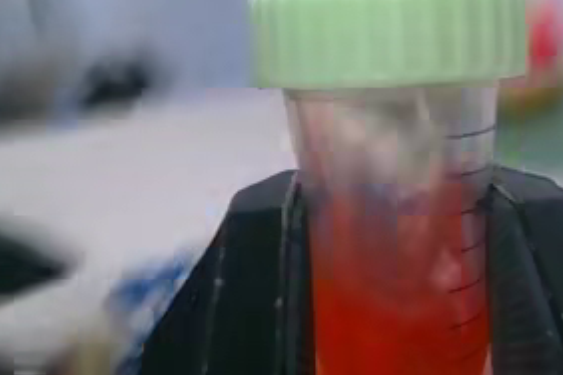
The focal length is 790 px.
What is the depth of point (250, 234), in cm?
8.5
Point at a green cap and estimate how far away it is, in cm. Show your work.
Position in the image: (376, 28)
Edges: (253, 35), (524, 22)
Size in pixels = sqrt((524 - 253)^2 + (35 - 22)^2) = 271 px
True size: about 3.0 cm
Depth = focal length * true size / size in pixels = 790 * 3.0 / 271 = 8.7 cm
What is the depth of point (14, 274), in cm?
24.9
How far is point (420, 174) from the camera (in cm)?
8.7
